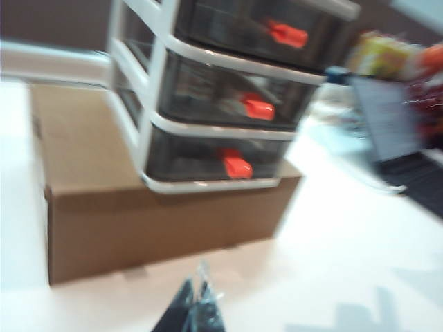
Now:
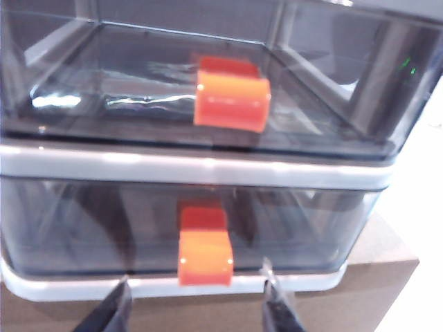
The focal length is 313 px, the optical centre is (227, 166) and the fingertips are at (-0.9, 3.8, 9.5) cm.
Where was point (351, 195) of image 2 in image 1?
[281, 143]
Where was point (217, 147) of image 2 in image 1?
[246, 124]
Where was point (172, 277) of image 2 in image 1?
[218, 180]
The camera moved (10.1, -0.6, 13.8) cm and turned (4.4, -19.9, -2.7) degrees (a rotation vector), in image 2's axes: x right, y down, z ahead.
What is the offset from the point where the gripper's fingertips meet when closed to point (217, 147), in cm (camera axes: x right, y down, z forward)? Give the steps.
Same point in image 1: (246, 124)
Lens distortion: small
Corrected for the turn = (246, 124) rotated by (-4.4, 19.9, 2.7) degrees = (363, 150)
Shift in x = 363 - 217 = 146 px
Pixels from centre = 363 - 227 = 136 px
Depth = (focal length * move right - pixels from centre * move ahead) / shift = (313 * 10.1 - 136 * 13.8) / 146 = (3161.3 - 1876.8) / 146 = 1284.5 / 146 = 8.8 cm
Right of the camera = (x - centre x) * depth / focal length = (217 - 227) * 8.8 / 313 = -0.3 cm
Down from the camera = (y - centre y) * depth / focal length = (147 - 166) * 8.8 / 313 = -0.5 cm
Offset = (right, down, depth) - fingertips = (-0.3, -0.5, 8.8) - (-0.9, 3.8, 9.5) = (0.6, -4.3, -0.7) cm
Between the fingers? no
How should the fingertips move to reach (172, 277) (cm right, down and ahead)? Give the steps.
Same point in image 1: (218, 180)
Lens distortion: small
Corrected for the turn = (218, 180) rotated by (-4.4, 19.9, 2.7) degrees = (329, 208)
Shift in x = 329 - 172 = 157 px
Pixels from centre = 329 - 227 = 102 px
Depth = (focal length * move right - pixels from centre * move ahead) / shift = (313 * 10.1 - 102 * 13.8) / 157 = (3161.3 - 1407.6) / 157 = 1753.7 / 157 = 11.2 cm
Right of the camera = (x - centre x) * depth / focal length = (172 - 227) * 11.2 / 313 = -2.0 cm
Down from the camera = (y - centre y) * depth / focal length = (277 - 166) * 11.2 / 313 = 4.0 cm
Offset = (right, down, depth) - fingertips = (-2.0, 4.0, 11.2) - (-0.9, 3.8, 9.5) = (-1.1, 0.2, 1.7) cm
Between the fingers? maybe
